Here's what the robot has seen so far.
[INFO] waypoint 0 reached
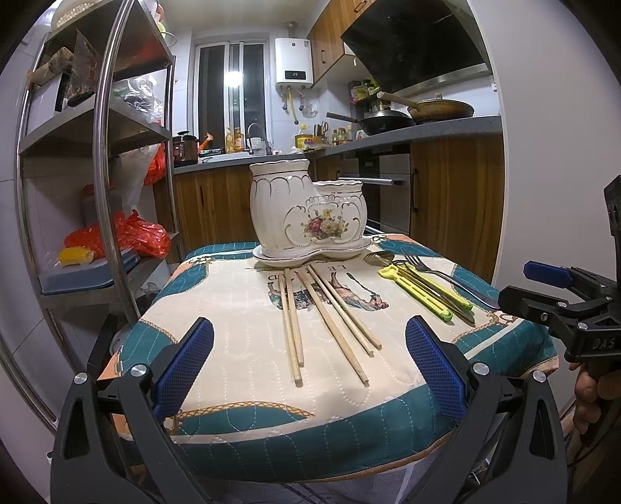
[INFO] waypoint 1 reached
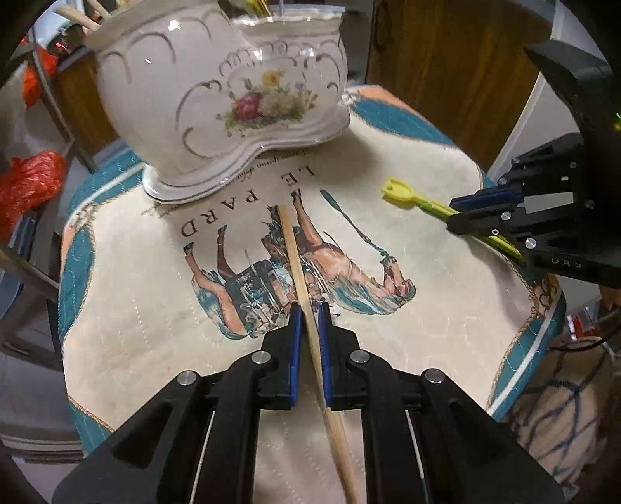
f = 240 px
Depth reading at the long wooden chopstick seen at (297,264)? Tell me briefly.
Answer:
It's 14.1 cm away.
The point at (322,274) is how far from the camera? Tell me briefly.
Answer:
13.9 cm.
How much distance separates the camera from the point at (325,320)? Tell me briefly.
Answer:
Somewhere near 10.5 cm.
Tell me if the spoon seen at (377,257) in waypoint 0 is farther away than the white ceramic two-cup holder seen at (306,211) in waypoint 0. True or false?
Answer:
True
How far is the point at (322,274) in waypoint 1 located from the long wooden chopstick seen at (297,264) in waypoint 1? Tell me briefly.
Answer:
It's about 1.6 cm.
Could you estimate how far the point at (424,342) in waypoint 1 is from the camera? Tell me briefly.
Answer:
Looks like 11.9 cm.
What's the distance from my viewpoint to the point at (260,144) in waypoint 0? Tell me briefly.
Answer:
The camera is 198.8 cm from the point at (260,144) in waypoint 0.
